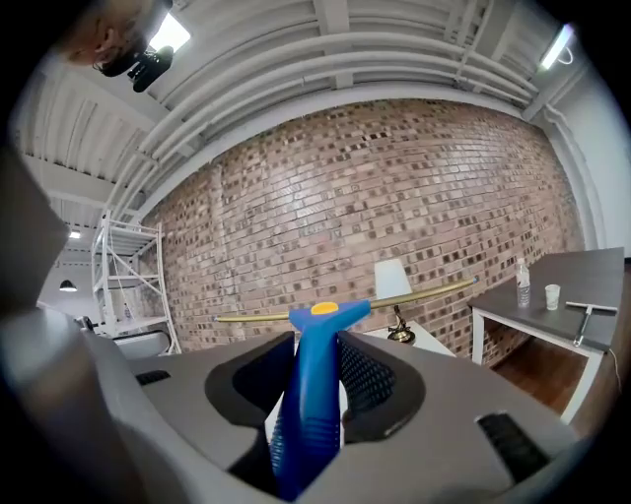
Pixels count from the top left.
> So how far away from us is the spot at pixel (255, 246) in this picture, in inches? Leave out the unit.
36.1
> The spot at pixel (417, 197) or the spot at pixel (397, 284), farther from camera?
spot at pixel (417, 197)
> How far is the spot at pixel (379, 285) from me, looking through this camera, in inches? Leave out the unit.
24.1
